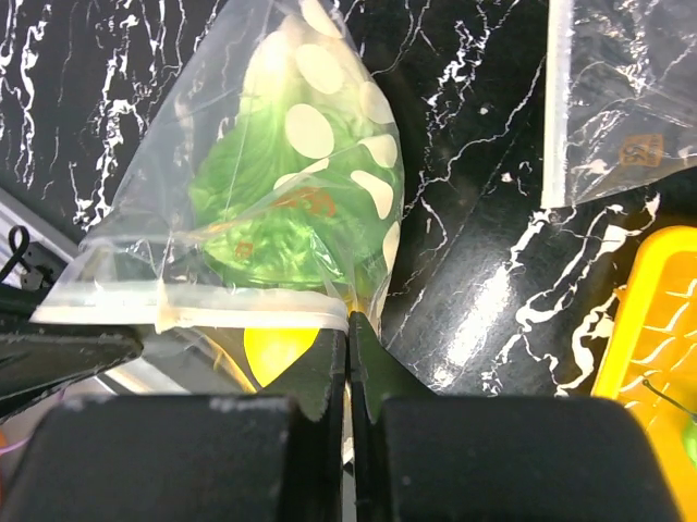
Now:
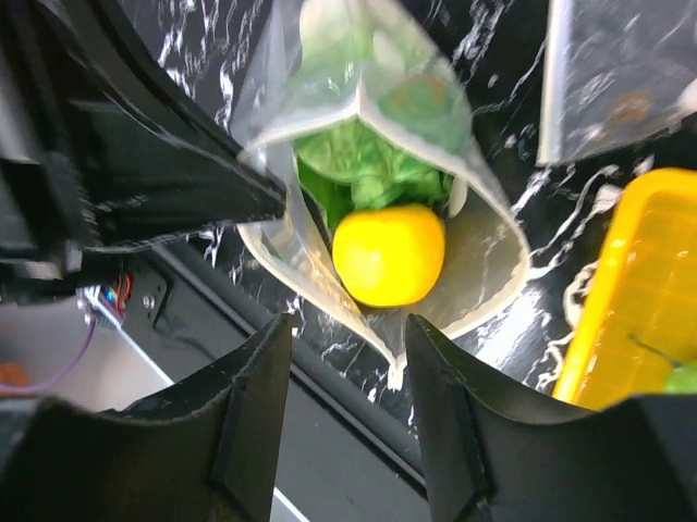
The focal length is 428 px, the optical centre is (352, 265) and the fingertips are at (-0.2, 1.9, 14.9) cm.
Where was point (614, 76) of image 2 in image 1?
[625, 115]
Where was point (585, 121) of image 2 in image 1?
[593, 160]
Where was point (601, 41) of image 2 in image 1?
[607, 71]
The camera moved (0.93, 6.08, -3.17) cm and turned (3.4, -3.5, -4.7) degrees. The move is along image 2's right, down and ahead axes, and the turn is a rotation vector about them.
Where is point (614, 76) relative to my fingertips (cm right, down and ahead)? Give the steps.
In image 1: (625, 115)
Lens distortion: small
Corrected for the turn = (625, 115) rotated by (-3.4, 3.5, 4.7) degrees = (669, 162)
Disparity in y = 162 − 76 = 86 px
Pixels from centre = 162 − 265 = -103 px
Depth = (focal length × move down − pixels from centre × move ahead) ÷ disparity = (428 × 6.08 − (-103) × (-3.17)) ÷ 86 = (2602.24 − 326.51) ÷ 86 = 2275.73 ÷ 86 = 26.5 cm
Right of the camera ≈ 16.5 cm
Down from the camera ≈ -11.9 cm
Offset = (right, down, depth) − fingertips = (16.5, -11.9, 26.5) − (-0.2, 1.9, 14.9) = (16.7, -13.8, 11.6) cm
Is that point where the fingertips would close? no
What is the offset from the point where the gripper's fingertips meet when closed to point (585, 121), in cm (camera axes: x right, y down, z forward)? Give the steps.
In image 1: (593, 160)
Lens distortion: small
Corrected for the turn = (593, 160) rotated by (-3.4, 3.5, 4.7) degrees = (633, 205)
Disparity in y = 205 − 121 = 84 px
Pixels from centre = 205 − 265 = -60 px
Depth = (focal length × move down − pixels from centre × move ahead) ÷ disparity = (428 × 6.08 − (-60) × (-3.17)) ÷ 84 = (2602.24 − 190.2) ÷ 84 = 2412.04 ÷ 84 = 28.7 cm
Right of the camera ≈ 15.8 cm
Down from the camera ≈ -9.8 cm
Offset = (right, down, depth) − fingertips = (15.8, -9.8, 28.7) − (-0.2, 1.9, 14.9) = (16.0, -11.7, 13.8) cm
Is that point where the fingertips would close? no
